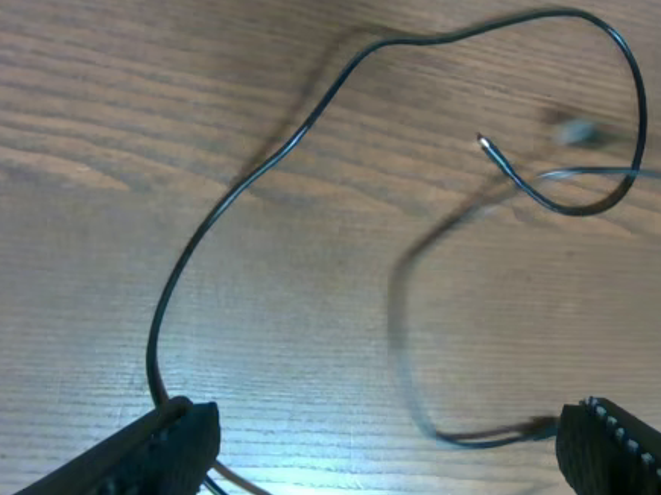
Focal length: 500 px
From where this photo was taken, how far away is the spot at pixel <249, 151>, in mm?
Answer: 304 mm.
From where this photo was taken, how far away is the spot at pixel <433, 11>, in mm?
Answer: 322 mm.
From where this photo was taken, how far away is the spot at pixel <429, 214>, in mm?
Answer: 320 mm.
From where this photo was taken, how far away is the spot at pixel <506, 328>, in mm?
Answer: 327 mm.
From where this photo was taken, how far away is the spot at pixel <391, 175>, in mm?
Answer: 317 mm.
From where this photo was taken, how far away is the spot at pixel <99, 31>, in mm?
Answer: 293 mm.
